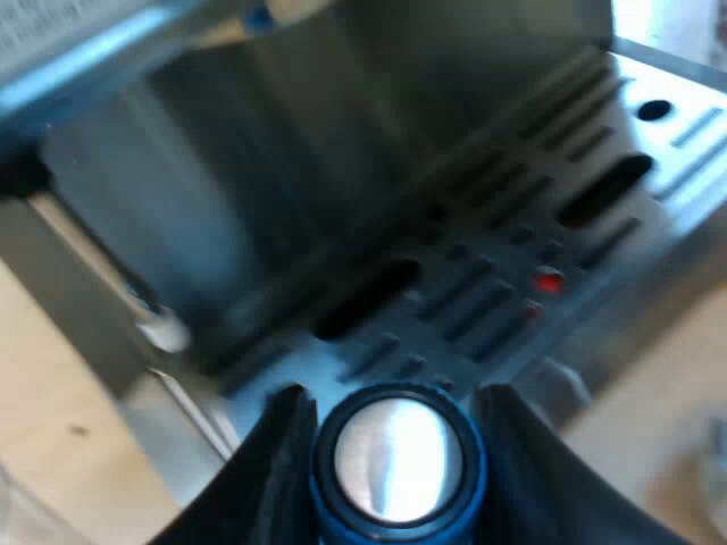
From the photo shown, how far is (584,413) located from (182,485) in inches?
6.68

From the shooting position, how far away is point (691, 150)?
0.310m

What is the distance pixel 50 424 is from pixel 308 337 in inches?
6.56

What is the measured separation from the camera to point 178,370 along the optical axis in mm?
292

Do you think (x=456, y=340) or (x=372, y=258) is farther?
(x=372, y=258)

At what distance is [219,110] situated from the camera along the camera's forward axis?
25.5 centimetres

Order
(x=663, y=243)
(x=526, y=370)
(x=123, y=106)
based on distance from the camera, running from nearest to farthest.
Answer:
(x=123, y=106)
(x=526, y=370)
(x=663, y=243)

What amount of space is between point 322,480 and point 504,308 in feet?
0.624

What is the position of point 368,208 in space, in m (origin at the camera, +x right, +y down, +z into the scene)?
(-0.002, -0.039, 0.328)

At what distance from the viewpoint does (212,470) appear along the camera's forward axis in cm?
25.8

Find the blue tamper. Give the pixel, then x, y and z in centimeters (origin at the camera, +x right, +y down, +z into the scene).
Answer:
(393,460), at (0.3, 2.5, 10.0)

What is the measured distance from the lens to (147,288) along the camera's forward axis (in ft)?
0.863

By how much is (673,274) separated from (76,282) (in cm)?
23.1

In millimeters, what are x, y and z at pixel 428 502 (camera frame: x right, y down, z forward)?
(8, 30, 96)

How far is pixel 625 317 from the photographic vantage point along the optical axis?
27.2 centimetres

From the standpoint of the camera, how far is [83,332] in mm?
267

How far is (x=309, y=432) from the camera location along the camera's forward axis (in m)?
0.104

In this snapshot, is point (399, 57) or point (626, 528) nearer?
point (626, 528)
